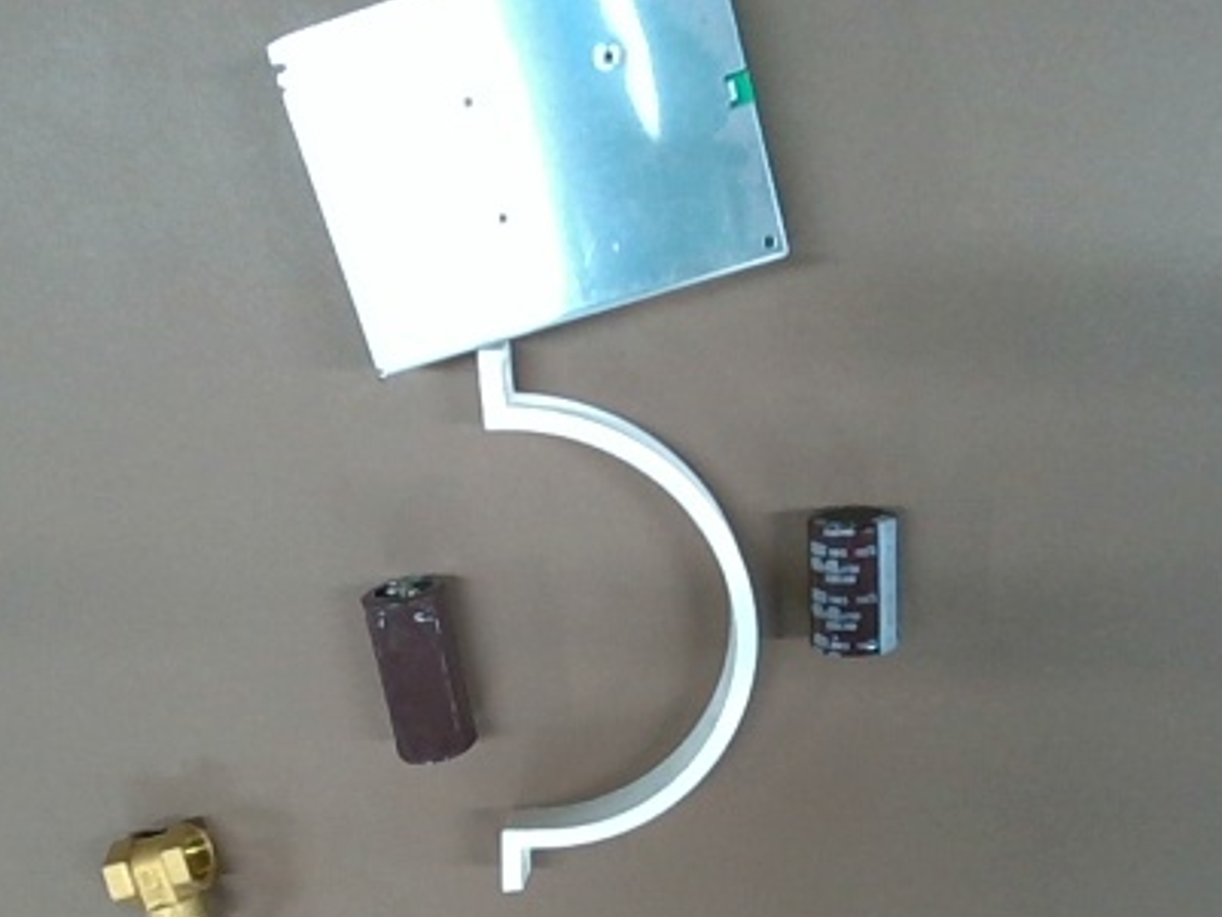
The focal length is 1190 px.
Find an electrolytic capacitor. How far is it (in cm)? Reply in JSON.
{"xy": [848, 586], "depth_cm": 39.2}
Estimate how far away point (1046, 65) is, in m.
0.36
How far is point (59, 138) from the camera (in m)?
0.38
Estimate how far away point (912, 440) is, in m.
0.40
